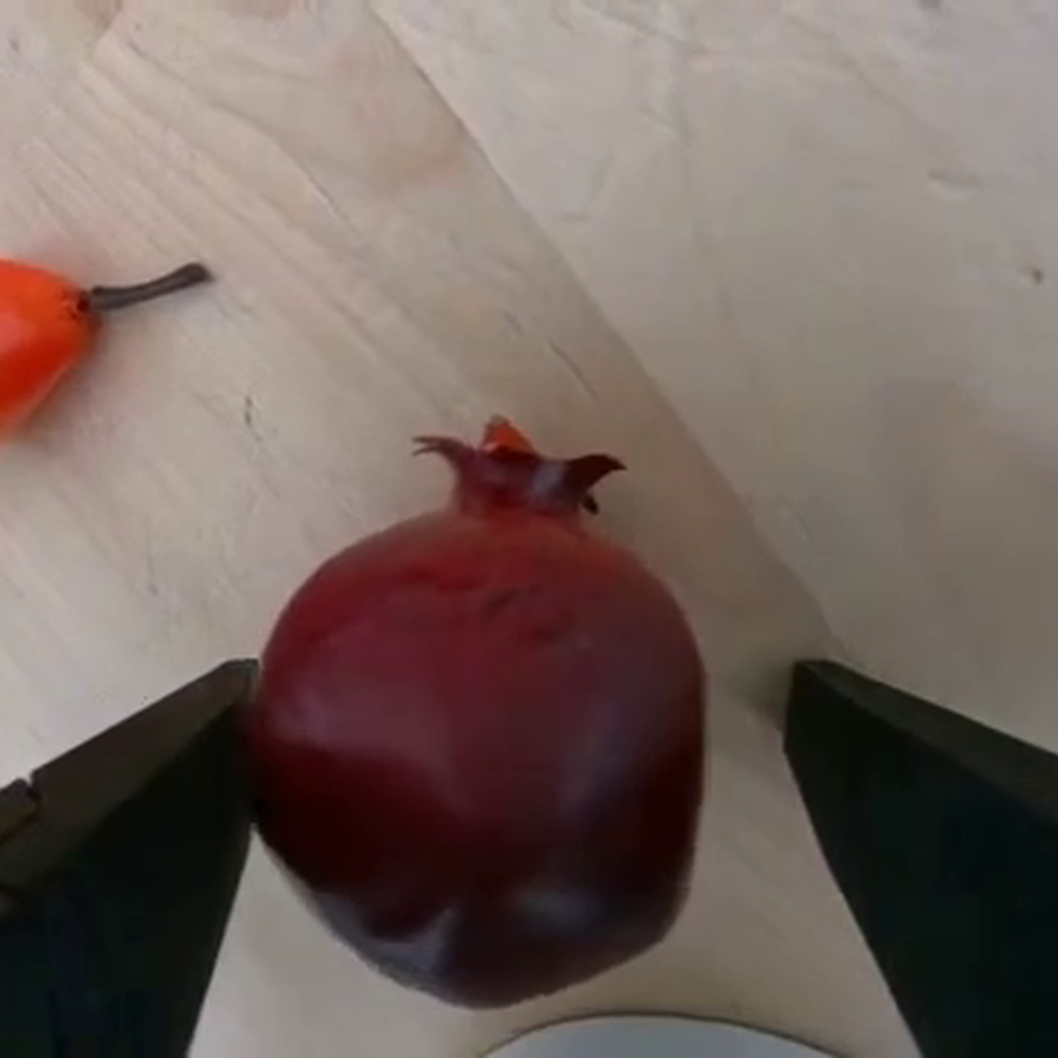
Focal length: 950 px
The physical width of the dark red pomegranate comes out to 44 mm.
The camera sees the dark red pomegranate at a depth of 79 mm.
